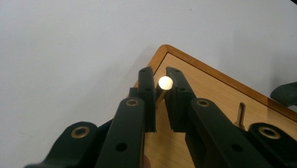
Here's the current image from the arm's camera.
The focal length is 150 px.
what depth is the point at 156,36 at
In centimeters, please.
16.9 centimeters
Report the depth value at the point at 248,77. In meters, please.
0.188 meters
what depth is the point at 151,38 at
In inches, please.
6.5 inches
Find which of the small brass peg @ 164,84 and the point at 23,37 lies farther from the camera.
the point at 23,37
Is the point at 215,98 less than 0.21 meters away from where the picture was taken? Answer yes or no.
yes
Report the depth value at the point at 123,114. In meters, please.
0.067 meters
